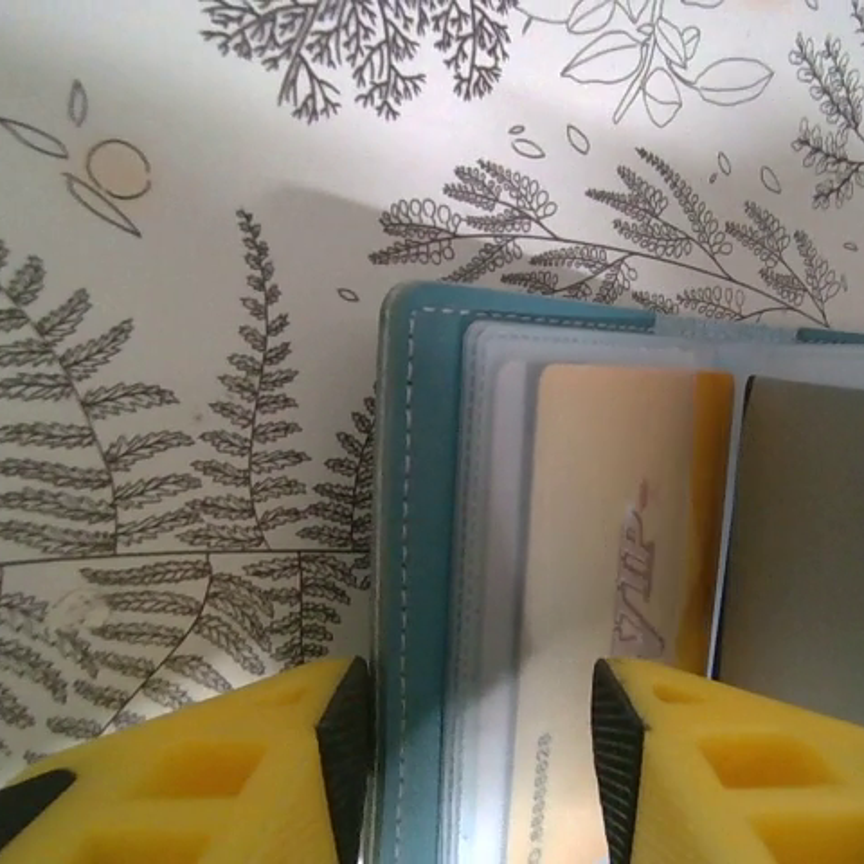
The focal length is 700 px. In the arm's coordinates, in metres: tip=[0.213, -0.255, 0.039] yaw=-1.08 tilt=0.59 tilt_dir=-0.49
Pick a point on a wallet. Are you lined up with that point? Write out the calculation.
Wallet: pixel (720, 499)
Going straight down, the gripper lands at: (482, 689)
Offset right in the image ~ 0.046 m
Offset up in the image ~ 0.020 m
Image right, in the arm's axes = (cos(yaw), sin(yaw)) = (cos(-1.08), sin(-1.08)) = (0.471, -0.882)
Image up, in the arm's axes = (-sin(yaw), cos(yaw)) = (0.882, 0.471)
Move = offset right * image right + offset up * image up = 0.046 * (0.471, -0.882) + 0.020 * (0.882, 0.471) = (0.039, -0.031) m
Goal = tip + move = (0.213, -0.255) + (0.039, -0.031) = (0.252, -0.286) m
Distance to move = sqrt(0.039**2 + (-0.031)**2) = 0.050 m
Lined up (within 0.02 m)? 0.050 >= 0.02, so no
